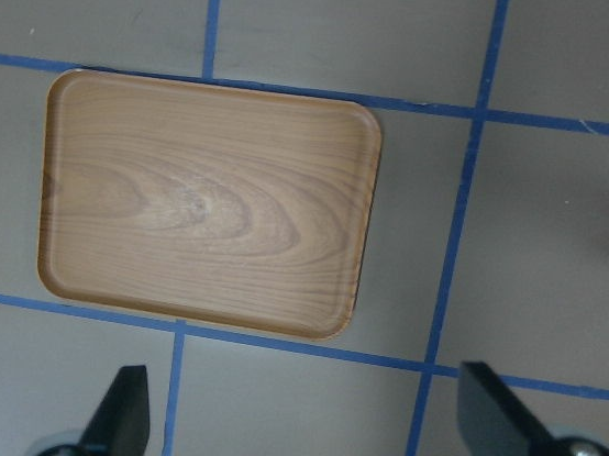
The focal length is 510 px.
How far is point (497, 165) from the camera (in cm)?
45.0
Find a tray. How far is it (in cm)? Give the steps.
Pixel: (202, 202)
Edges: (43, 185), (366, 224)
Size in pixels = sqrt((366 - 43)^2 + (224 - 185)^2) = 325 px
True size ≈ 31.2 cm
Depth = focal length * true size / size in pixels = 510 * 31.2 / 325 = 49.0 cm
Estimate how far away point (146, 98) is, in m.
0.473
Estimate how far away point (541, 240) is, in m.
0.456
